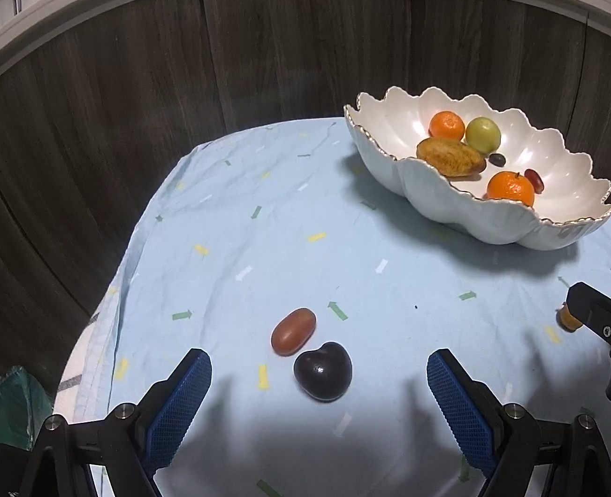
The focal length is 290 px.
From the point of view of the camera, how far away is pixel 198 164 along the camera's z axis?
1.088 ft

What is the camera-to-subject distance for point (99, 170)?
0.36m

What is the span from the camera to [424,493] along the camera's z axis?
3.50 inches

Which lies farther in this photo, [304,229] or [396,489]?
[304,229]

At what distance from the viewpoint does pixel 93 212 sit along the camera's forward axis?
1.260ft

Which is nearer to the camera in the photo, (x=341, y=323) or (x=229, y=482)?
(x=229, y=482)

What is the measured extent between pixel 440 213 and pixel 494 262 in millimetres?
64

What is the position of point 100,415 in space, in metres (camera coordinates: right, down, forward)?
(-0.129, 0.099, 0.122)

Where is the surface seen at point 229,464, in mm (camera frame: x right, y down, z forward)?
(-39, 105, 109)

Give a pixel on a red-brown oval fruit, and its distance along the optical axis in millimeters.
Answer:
[293, 330], 152 millimeters

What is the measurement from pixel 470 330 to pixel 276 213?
178 millimetres

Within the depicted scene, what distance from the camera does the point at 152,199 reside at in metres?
0.29

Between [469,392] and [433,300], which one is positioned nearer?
[469,392]

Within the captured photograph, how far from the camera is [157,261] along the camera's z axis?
0.21 metres

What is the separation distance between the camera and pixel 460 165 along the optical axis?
244 mm

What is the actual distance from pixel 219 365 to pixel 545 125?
0.59 metres

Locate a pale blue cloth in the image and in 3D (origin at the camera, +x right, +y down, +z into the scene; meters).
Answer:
(275, 244), at (-0.023, -0.003, 0.220)

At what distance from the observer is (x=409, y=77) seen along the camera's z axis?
570 millimetres

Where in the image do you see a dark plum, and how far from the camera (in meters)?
[323,370], 0.126 meters

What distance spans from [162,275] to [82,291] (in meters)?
0.41
